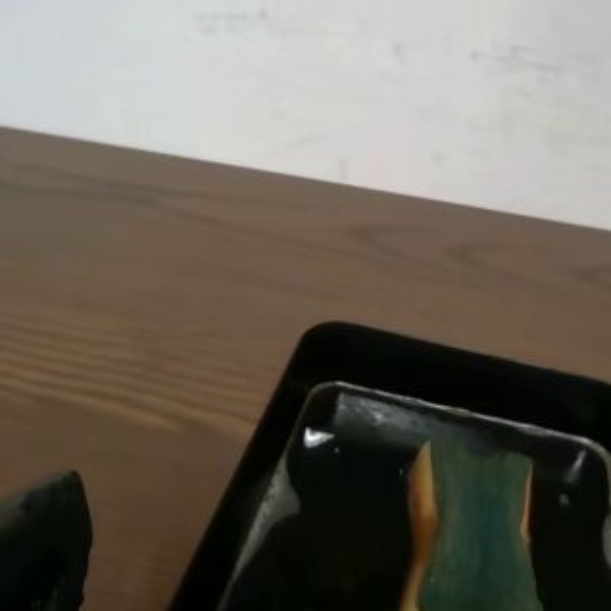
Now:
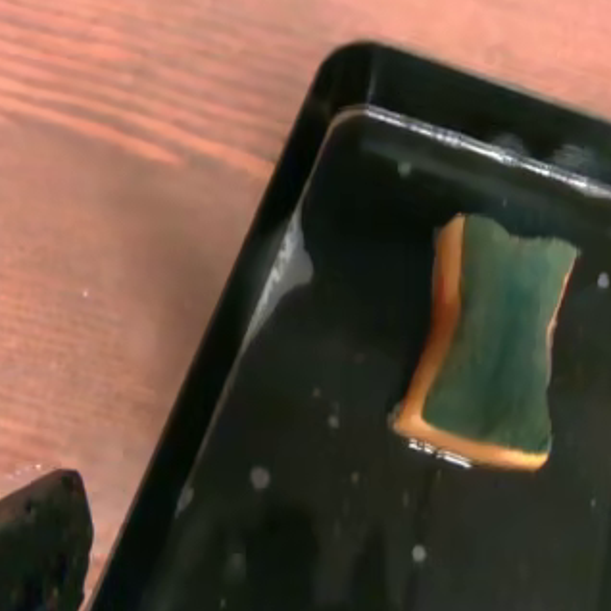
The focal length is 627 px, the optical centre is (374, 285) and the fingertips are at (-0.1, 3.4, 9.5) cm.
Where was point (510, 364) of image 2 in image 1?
[492, 559]
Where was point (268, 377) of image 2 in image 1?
[260, 601]
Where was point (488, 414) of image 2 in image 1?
[482, 604]
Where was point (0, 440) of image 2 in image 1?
out of view
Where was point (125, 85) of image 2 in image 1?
[134, 374]
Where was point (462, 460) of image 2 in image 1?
out of view
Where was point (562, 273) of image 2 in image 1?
[522, 479]
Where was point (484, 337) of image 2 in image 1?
[464, 535]
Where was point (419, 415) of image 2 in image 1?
[415, 609]
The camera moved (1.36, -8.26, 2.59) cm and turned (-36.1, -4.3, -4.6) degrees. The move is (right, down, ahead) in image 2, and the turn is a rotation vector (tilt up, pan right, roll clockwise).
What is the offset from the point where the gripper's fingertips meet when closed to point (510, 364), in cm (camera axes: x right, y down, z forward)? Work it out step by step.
Match in image 1: (492, 559)
Lens distortion: small
Without the rotation = (492, 559) rotated by (36.1, 4.3, 4.6) degrees = (528, 157)
Shift in y = 157 - 364 = -207 px
Pixels from centre = 157 - 285 = -128 px
Depth = (focal length * move down - pixels from centre * move ahead) / shift = (627 * (-8.26) - (-128) * 2.59) / (-207) = (-5179.02 - (-331.52)) / (-207) = -4847.5 / (-207) = 23.4 cm
Right of the camera = (x - centre x) * depth / focal length = (510 - 374) * 23.4 / 627 = 5.1 cm
Down from the camera = (y - centre y) * depth / focal length = (364 - 285) * 23.4 / 627 = 2.9 cm
From the fingertips = (right, down, depth) - fingertips = (5.1, 2.9, 23.4) - (-0.1, 3.4, 9.5) = (5.2, -0.5, 13.9) cm
Between the fingers? no
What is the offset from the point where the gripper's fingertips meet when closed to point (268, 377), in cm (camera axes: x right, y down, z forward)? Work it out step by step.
Match in image 1: (260, 601)
Lens distortion: small
Without the rotation = (260, 601) rotated by (36.1, 4.3, 4.6) degrees = (311, 174)
Shift in y = 174 - 377 = -203 px
Pixels from centre = 174 - 285 = -111 px
Depth = (focal length * move down - pixels from centre * move ahead) / shift = (627 * (-8.26) - (-111) * 2.59) / (-203) = (-5179.02 - (-287.49)) / (-203) = -4891.53 / (-203) = 24.1 cm
Right of the camera = (x - centre x) * depth / focal length = (268 - 374) * 24.1 / 627 = -4.1 cm
Down from the camera = (y - centre y) * depth / focal length = (377 - 285) * 24.1 / 627 = 3.5 cm
From the fingertips = (right, down, depth) - fingertips = (-4.1, 3.5, 24.1) - (-0.1, 3.4, 9.5) = (-4.0, 0.1, 14.6) cm
Between the fingers? no
